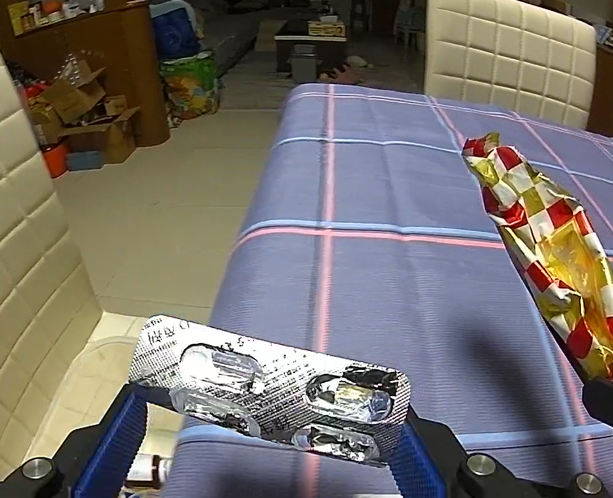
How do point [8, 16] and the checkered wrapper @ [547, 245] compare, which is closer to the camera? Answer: the checkered wrapper @ [547, 245]
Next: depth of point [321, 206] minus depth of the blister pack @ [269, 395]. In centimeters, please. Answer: 23.6 cm
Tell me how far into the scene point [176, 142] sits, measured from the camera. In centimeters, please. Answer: 225.6 cm
